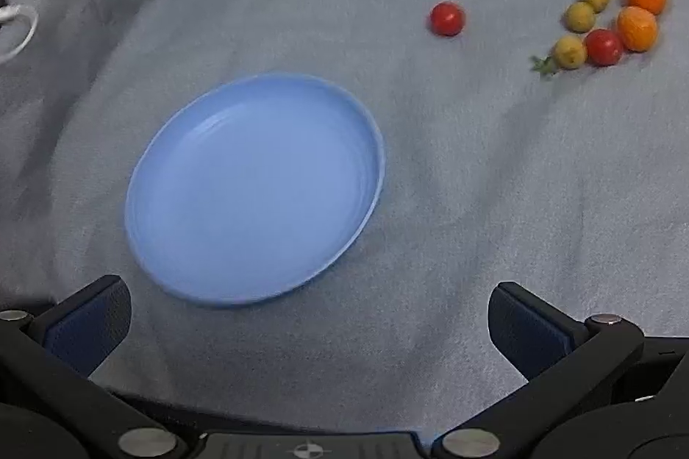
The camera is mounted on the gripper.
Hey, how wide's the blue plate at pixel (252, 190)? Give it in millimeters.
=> About 200mm
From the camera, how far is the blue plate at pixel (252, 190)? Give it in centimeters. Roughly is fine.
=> About 42cm
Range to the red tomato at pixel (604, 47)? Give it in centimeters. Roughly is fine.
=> About 39cm
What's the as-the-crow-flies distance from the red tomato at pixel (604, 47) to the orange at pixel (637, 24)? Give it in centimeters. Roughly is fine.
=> About 4cm
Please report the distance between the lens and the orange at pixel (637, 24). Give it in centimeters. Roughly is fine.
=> About 38cm
